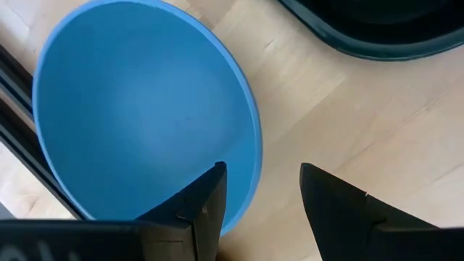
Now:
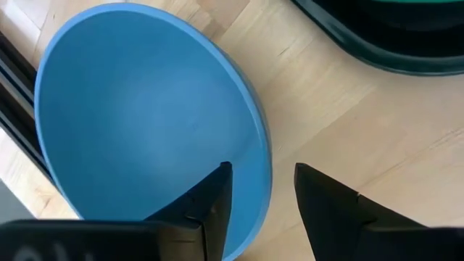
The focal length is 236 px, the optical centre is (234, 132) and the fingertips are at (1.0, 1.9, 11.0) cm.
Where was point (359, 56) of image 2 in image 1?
[335, 46]
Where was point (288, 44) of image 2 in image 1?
[273, 36]
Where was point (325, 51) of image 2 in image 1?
[305, 42]
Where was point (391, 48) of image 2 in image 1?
[361, 38]
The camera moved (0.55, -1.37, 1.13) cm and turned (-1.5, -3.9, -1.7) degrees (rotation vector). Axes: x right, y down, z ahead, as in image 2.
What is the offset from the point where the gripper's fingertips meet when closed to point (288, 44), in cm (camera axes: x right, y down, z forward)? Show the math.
Match in image 1: (273, 36)
Lens distortion: small
Without the rotation = (273, 36) rotated by (1.5, 3.9, 1.7) degrees = (293, 29)
Shift in y = 29 − 44 = -15 px
Pixels from centre = 29 − 132 = -103 px
Depth = (focal length × move down − pixels from centre × move ahead) / shift = (236 × (-1.37) − (-103) × 1.13) / (-15) = (-323.32 − (-116.39)) / (-15) = -206.93 / (-15) = 13.8 cm
Right of the camera = (x − centre x) × depth / focal length = (288 − 234) × 13.8 / 236 = 3.2 cm
Down from the camera = (y − centre y) × depth / focal length = (44 − 132) × 13.8 / 236 = -5.1 cm
Offset = (right, down, depth) − fingertips = (3.2, -5.1, 13.8) − (1.0, 1.9, 11.0) = (2.2, -7.0, 2.8) cm
Between the fingers? no
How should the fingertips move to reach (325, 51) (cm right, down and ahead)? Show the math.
Match in image 1: (305, 42)
Lens distortion: small
Without the rotation = (305, 42) rotated by (1.5, 3.9, 1.7) degrees = (327, 35)
Shift in y = 35 − 51 = -16 px
Pixels from centre = 35 − 132 = -97 px
Depth = (focal length × move down − pixels from centre × move ahead) / shift = (236 × (-1.37) − (-97) × 1.13) / (-16) = (-323.32 − (-109.61)) / (-16) = -213.71 / (-16) = 13.4 cm
Right of the camera = (x − centre x) × depth / focal length = (325 − 234) × 13.4 / 236 = 5.2 cm
Down from the camera = (y − centre y) × depth / focal length = (51 − 132) × 13.4 / 236 = -4.6 cm
Offset = (right, down, depth) − fingertips = (5.2, -4.6, 13.4) − (1.0, 1.9, 11.0) = (4.2, -6.5, 2.4) cm
Between the fingers? no
